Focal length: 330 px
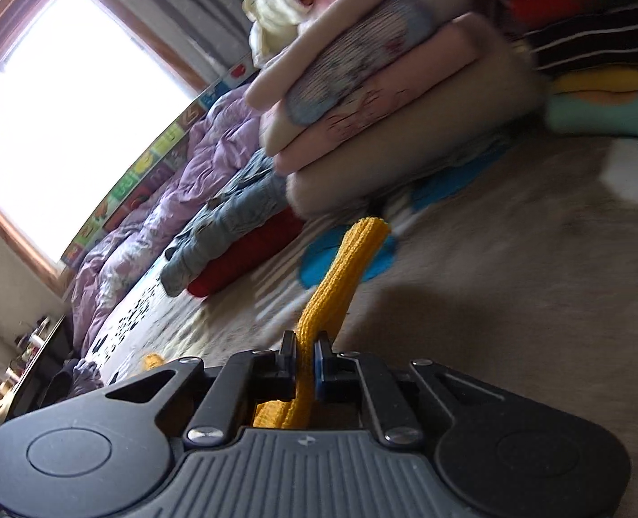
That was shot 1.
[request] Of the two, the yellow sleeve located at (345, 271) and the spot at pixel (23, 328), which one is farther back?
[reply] The spot at pixel (23, 328)
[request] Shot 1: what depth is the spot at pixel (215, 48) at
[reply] 58 inches
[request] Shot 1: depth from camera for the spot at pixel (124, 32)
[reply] 54 inches
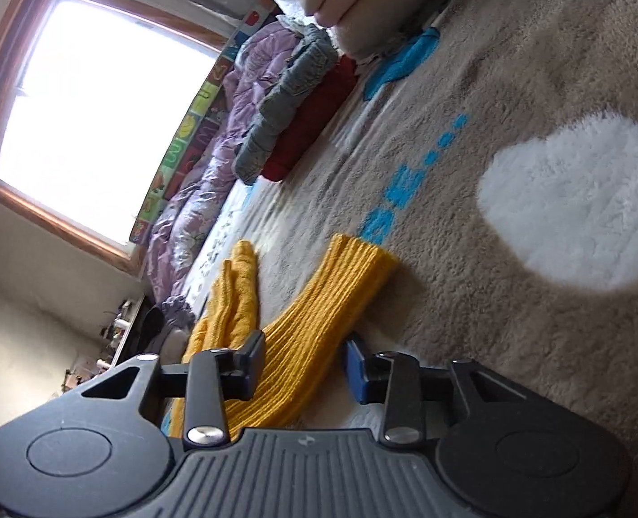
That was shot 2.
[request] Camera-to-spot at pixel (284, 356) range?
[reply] 6 inches
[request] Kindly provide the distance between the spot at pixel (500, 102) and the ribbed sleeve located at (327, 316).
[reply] 5 inches
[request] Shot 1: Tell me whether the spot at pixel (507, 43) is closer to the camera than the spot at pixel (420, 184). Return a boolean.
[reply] True
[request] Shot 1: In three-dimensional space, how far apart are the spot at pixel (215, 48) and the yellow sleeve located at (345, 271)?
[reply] 72 inches
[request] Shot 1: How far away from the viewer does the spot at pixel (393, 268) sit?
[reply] 8 inches
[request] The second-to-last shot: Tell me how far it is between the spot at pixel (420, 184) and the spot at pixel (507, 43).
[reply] 5 inches
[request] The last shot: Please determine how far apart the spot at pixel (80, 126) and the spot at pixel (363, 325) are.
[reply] 90 inches
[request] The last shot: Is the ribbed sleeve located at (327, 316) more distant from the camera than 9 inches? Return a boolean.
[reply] False
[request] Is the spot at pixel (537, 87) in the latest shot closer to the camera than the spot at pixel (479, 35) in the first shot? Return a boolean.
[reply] True
